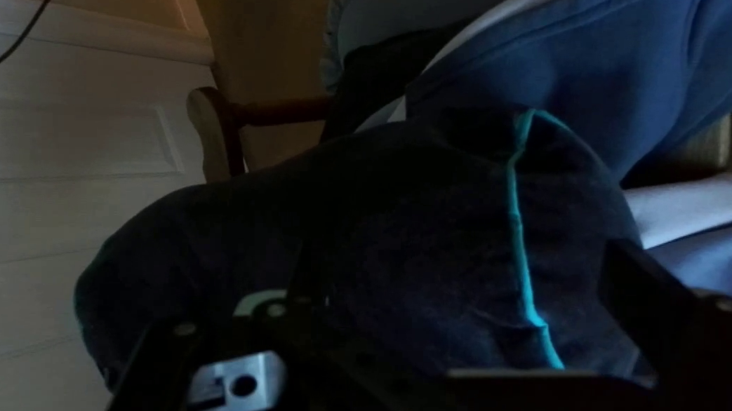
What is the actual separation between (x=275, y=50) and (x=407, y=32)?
3.268 ft

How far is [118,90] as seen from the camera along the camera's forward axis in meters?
1.436

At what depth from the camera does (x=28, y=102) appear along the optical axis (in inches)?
48.45

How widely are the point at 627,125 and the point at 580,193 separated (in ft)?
0.430

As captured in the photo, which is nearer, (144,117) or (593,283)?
(593,283)

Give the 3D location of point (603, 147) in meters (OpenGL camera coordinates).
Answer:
(0.147, 0.036, -0.317)

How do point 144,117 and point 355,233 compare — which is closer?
point 355,233

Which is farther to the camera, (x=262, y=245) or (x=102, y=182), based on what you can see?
(x=102, y=182)

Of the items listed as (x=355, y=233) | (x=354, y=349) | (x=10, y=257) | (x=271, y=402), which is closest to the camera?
(x=354, y=349)

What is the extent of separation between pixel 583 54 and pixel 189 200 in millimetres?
276

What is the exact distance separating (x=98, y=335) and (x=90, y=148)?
3.405ft

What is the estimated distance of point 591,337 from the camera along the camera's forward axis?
0.198 meters

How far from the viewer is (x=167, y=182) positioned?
1401 millimetres

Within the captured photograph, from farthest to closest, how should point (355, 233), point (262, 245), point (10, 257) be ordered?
point (10, 257) > point (262, 245) > point (355, 233)

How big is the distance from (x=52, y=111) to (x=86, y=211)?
0.277 m

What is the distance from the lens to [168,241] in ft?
1.158

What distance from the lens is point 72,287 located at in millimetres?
1108

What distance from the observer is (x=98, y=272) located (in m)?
0.410

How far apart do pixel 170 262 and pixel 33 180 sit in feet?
3.347

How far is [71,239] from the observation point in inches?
45.30

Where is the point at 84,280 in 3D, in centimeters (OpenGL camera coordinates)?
(-22.7, -6.1, -42.0)

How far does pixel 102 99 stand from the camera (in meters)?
1.383

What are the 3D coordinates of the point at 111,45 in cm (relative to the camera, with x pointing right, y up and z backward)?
(-73.4, 46.2, -148.2)
